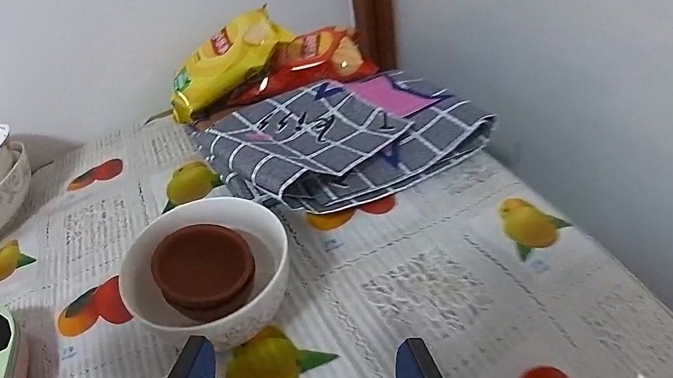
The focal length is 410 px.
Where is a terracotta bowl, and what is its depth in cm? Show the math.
Position in the image: (202, 266)
Endpoints: (161, 292), (249, 248)
Size in pixels = √((249 - 161)² + (292 - 248)²) = 98 px
Actual size ≈ 6.9 cm
Depth = focal length × actual size / size in pixels = 410 × 6.9 / 98 = 28.9 cm
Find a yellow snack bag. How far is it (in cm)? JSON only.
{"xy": [243, 46], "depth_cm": 46.7}
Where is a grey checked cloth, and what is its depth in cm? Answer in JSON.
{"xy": [314, 148], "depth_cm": 39.3}
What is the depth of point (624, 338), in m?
0.23
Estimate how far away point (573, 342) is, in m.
0.24
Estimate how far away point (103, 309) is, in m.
0.32
